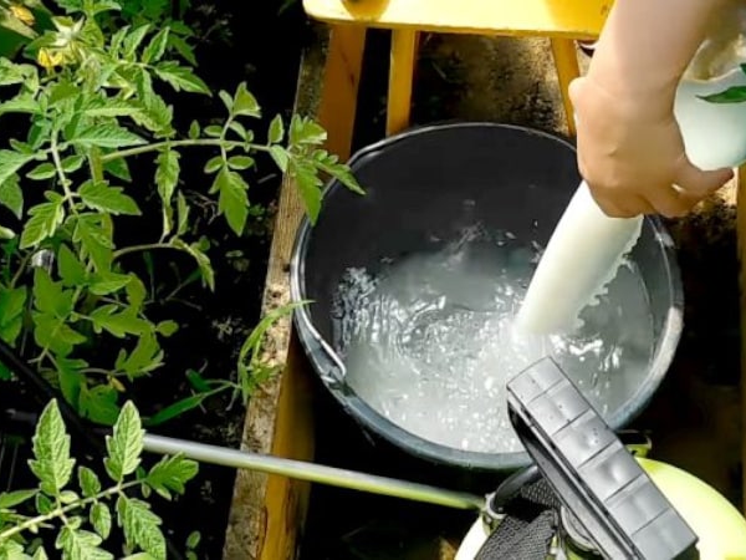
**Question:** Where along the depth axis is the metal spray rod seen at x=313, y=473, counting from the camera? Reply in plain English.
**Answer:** The distance from the camera to the metal spray rod seen at x=313, y=473 is 1.36 m.

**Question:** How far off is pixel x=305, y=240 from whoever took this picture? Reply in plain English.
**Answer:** The depth at pixel x=305, y=240 is 1.53 m.

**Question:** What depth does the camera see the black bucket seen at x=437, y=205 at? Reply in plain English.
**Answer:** The black bucket seen at x=437, y=205 has a depth from the camera of 1.68 m.

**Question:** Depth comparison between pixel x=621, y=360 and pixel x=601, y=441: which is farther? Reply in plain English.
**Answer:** Of the two, pixel x=621, y=360 and pixel x=601, y=441, the farther is pixel x=621, y=360.

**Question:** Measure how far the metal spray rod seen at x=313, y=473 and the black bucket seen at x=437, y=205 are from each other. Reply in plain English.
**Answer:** In the real scene, the metal spray rod seen at x=313, y=473 and the black bucket seen at x=437, y=205 are separated by 0.38 m, point to point.

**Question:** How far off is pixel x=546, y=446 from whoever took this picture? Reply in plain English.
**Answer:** Pixel x=546, y=446 has a depth from the camera of 1.13 m.

